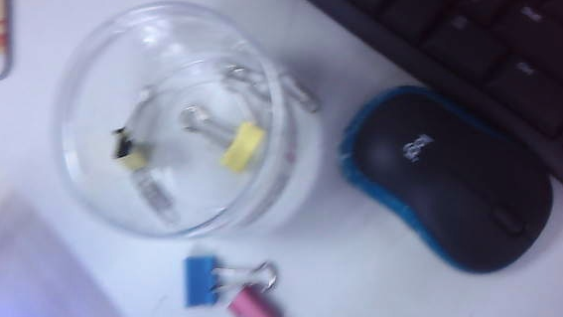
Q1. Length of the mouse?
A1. 9.4 centimetres

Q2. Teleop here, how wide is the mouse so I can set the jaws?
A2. 5.3 centimetres

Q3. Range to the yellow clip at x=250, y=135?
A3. 23.2 centimetres

